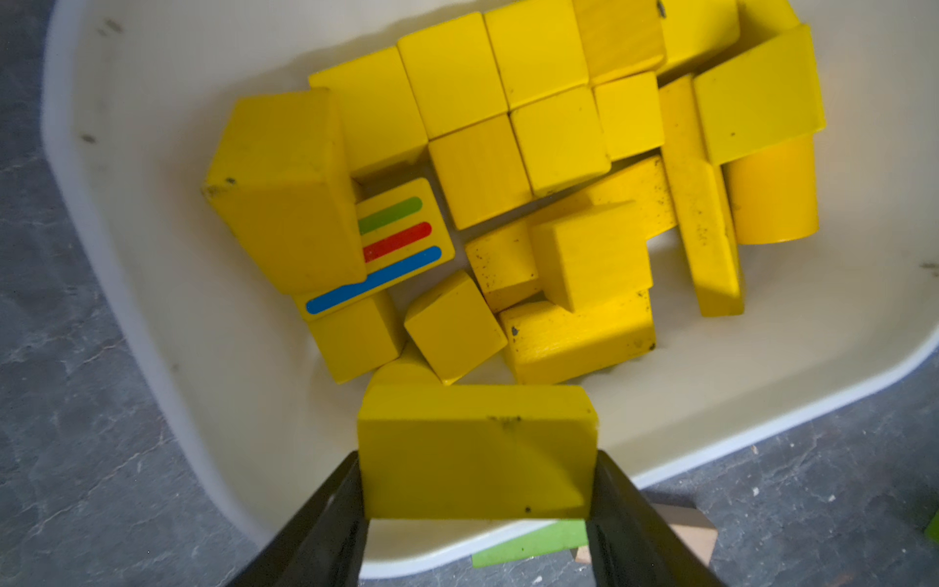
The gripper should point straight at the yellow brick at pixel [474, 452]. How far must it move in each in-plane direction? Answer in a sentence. Jog 0.0cm to the right and 1.4cm up.
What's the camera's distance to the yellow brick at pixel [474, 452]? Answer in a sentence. It's 8.4cm away.
